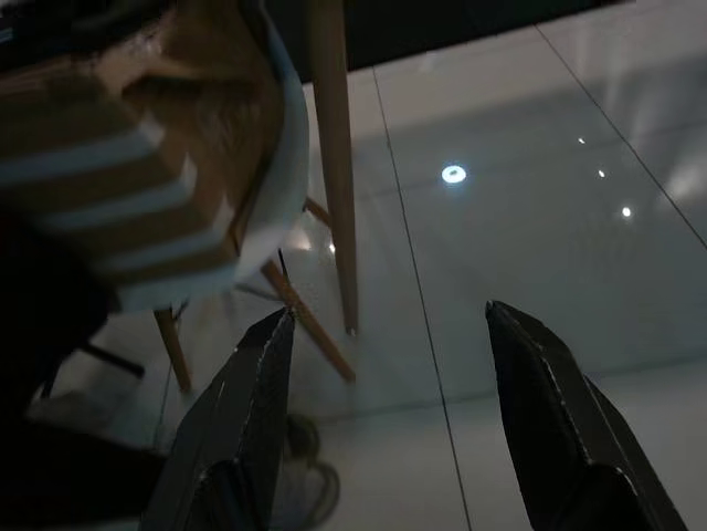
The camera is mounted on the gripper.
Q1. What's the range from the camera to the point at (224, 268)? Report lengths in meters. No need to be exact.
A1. 0.48 m

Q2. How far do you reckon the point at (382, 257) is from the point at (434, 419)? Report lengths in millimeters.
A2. 361 mm

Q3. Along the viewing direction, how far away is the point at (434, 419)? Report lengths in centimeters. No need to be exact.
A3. 75 cm

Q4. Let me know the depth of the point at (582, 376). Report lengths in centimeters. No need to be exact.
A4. 8 cm

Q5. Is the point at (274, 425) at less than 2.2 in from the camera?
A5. no

